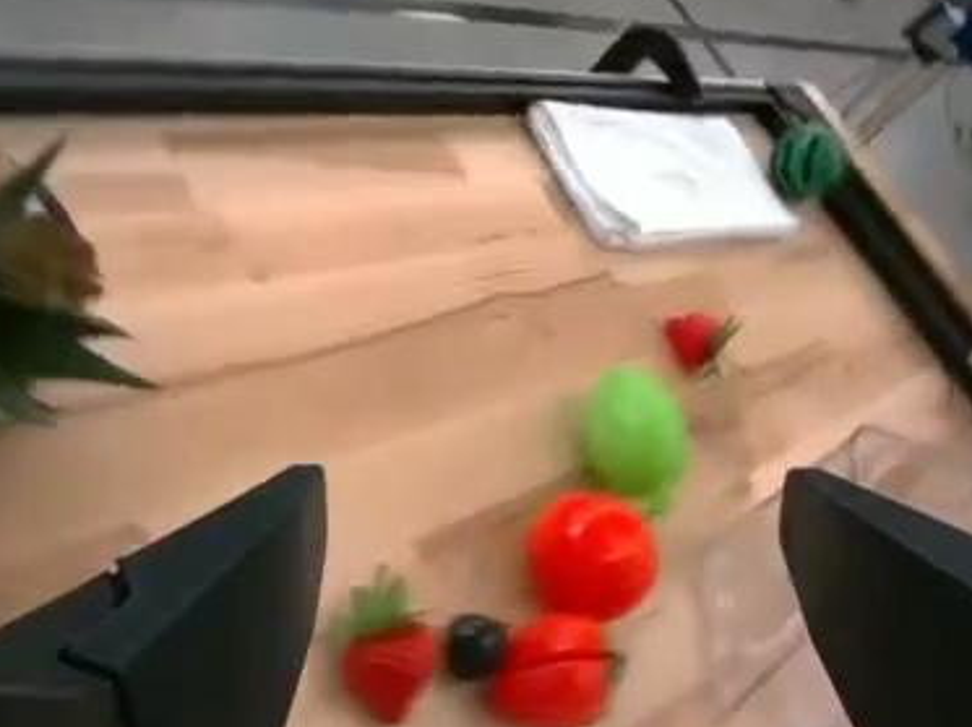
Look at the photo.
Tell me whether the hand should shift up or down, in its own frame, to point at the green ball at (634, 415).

down

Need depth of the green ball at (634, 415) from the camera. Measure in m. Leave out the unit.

0.369

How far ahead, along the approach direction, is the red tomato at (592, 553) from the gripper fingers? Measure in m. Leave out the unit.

0.176

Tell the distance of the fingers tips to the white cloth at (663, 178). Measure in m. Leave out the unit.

0.419

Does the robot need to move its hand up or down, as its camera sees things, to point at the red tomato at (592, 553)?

down

